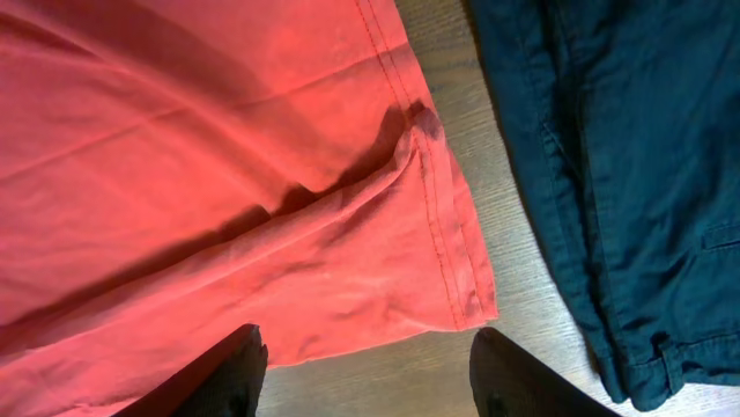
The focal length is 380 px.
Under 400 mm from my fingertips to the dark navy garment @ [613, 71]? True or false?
true

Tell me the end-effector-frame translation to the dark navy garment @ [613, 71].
122 mm to the right / 56 mm up / 125 mm forward

